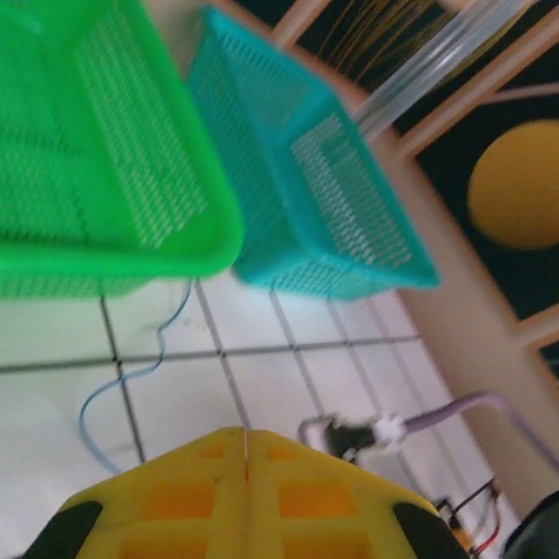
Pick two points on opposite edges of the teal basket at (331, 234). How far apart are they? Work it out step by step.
Actual size ≈ 33.9 cm
Opposite edges: (204, 31), (351, 299)
Size in the image = √((351 - 204)² + (299 - 31)²) = 306 px
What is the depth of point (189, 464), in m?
0.076
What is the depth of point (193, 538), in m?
0.059
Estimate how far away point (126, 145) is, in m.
0.397
